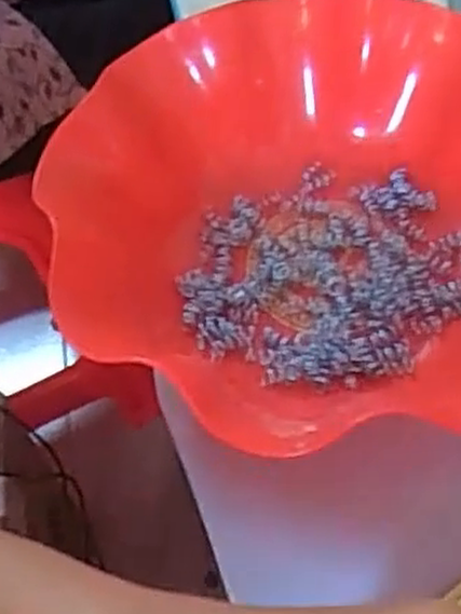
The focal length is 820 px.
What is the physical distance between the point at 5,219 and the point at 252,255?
49.8 cm

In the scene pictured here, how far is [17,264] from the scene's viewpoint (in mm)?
1269

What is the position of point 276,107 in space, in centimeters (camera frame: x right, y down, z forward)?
(2.3, -9.9, 39.7)

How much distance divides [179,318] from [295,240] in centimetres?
6.9

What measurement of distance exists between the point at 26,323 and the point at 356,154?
36.48 inches

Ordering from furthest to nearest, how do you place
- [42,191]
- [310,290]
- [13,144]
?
[13,144] > [310,290] > [42,191]

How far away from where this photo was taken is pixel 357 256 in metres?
0.367

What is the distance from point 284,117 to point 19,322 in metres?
0.918

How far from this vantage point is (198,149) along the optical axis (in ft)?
1.260

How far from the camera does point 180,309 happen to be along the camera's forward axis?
0.355 metres

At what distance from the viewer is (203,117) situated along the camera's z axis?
0.384 meters

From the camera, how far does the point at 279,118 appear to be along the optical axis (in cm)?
39.8

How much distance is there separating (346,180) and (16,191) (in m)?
0.468

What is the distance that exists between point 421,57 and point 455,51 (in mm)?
18

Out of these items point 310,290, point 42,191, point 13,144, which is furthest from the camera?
point 13,144

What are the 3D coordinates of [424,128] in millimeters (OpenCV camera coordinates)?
(95, -88, 392)

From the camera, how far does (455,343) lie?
1.110 ft

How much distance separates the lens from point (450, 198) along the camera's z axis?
0.379m

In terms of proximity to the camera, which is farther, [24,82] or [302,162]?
[24,82]

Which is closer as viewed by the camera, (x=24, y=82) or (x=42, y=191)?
(x=42, y=191)

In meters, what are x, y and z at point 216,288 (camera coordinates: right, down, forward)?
(-0.006, -0.009, 0.361)

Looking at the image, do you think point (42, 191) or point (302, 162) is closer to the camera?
point (42, 191)

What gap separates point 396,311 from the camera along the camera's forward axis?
0.350 metres
